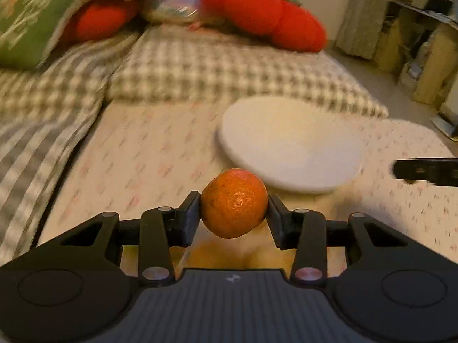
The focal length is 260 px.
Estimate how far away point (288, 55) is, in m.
0.56
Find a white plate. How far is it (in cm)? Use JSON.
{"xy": [297, 146], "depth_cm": 39.9}
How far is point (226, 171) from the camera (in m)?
0.15
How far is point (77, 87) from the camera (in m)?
0.35
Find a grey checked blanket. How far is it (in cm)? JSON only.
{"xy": [170, 66], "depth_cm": 44.1}
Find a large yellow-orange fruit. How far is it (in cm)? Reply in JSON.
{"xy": [233, 201], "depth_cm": 13.1}
